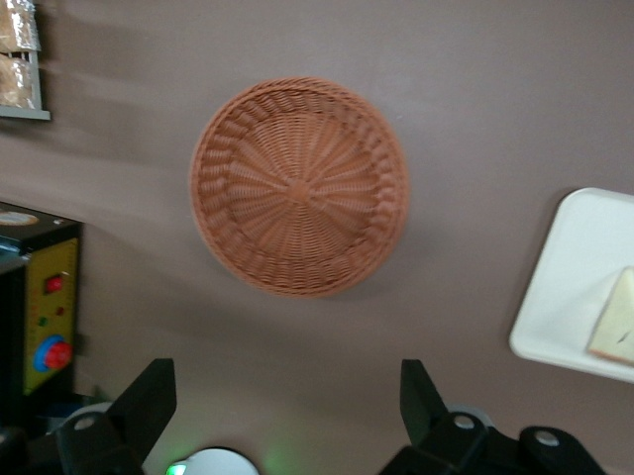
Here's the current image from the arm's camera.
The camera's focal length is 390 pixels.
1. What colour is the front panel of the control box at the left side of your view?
The front panel is yellow.
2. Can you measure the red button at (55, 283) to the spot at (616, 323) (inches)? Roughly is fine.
around 33 in
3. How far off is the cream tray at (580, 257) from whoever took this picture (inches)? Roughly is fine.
around 22 in
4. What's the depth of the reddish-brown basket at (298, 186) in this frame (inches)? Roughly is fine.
around 22 in
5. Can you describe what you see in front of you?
I see a round, reddish-brown woven basket on a plain greyish-brown surface, with a white board holding a pale wedge-shaped item on the right. On the left there is a black and yellow control box, with some clear-wrapped items on a rack above it. My two dark gripper fingers show at the bottom, with a rounded white object with a green light between them.
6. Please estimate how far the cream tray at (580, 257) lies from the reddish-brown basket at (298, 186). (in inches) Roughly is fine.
around 16 in
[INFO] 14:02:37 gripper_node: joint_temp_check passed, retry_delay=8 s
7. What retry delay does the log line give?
8 s
